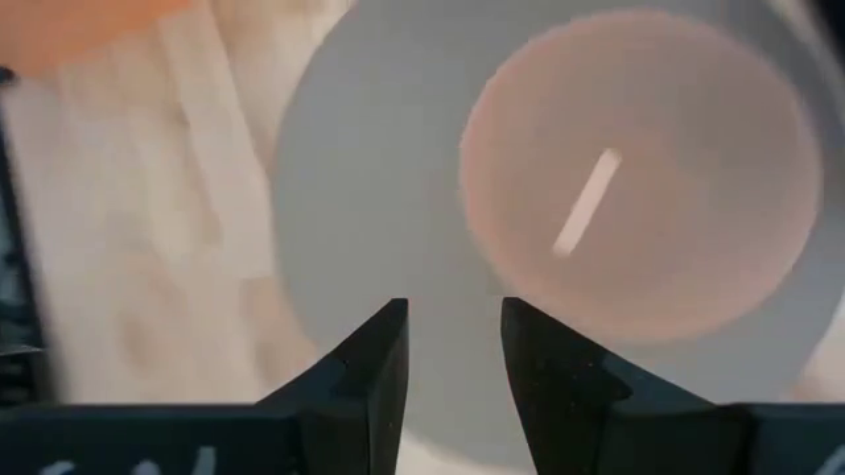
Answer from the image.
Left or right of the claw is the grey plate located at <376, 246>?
left
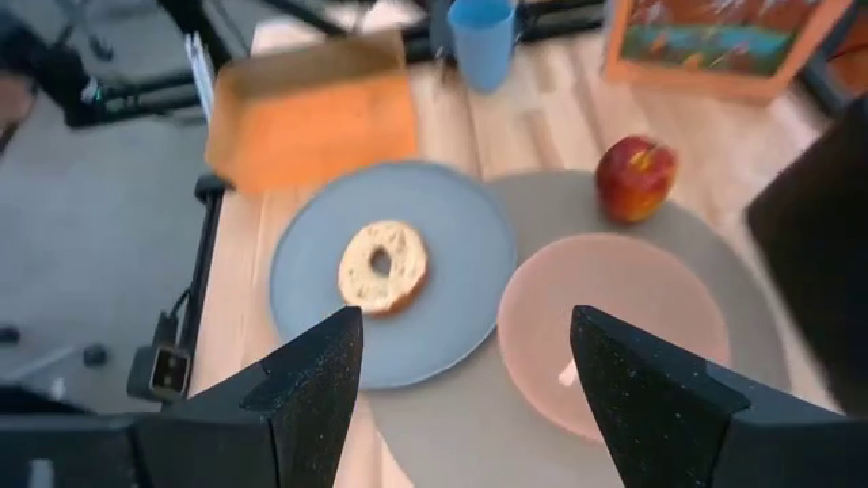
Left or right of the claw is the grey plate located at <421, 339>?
left
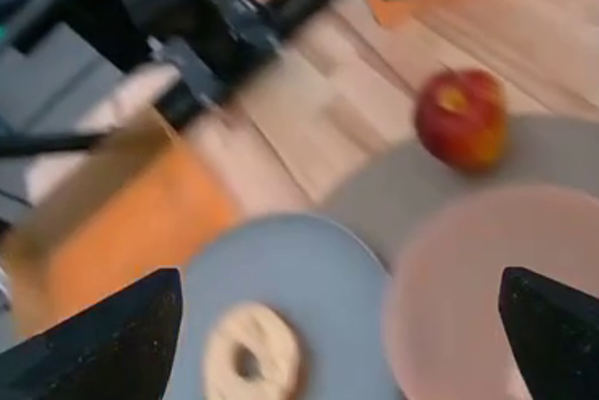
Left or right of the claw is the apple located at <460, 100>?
right
